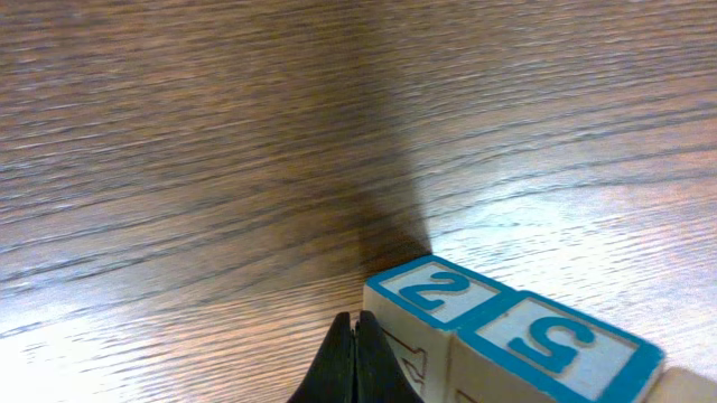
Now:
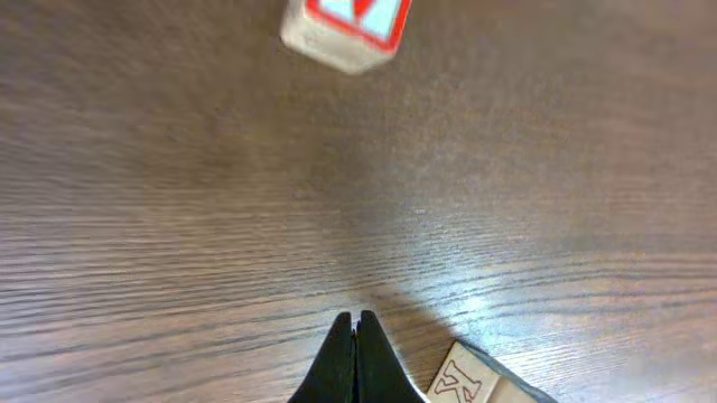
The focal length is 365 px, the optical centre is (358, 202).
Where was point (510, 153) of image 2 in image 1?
out of view
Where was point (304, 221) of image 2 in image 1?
[106, 68]
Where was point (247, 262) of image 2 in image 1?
[27, 148]
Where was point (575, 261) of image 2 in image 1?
[640, 95]
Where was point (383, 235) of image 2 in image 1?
[263, 80]
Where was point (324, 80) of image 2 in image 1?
out of view
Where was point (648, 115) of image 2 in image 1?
out of view
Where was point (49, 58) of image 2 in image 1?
out of view
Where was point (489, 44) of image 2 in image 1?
out of view
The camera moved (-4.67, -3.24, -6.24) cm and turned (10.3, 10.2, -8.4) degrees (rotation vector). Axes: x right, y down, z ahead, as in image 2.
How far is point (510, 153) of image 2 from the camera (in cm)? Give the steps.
In image 1: out of view, so can't triangulate
Depth by eye ≈ 17.2 cm
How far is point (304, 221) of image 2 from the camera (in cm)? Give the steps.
In image 1: (106, 68)
Lens distortion: small
Corrected for the turn = (106, 68) rotated by (-10.3, -10.2, 8.4) degrees = (37, 82)
Shift in x = 37 - 304 = -267 px
Pixels from centre = 37 - 358 = -321 px
Depth = (focal length · move right - pixels from centre · move ahead) / shift = (365 · (-4.67) - (-321) · (-6.24)) / (-267) = (-1704.55 - 2003.04) / (-267) = -3707.59 / (-267) = 13.9 cm
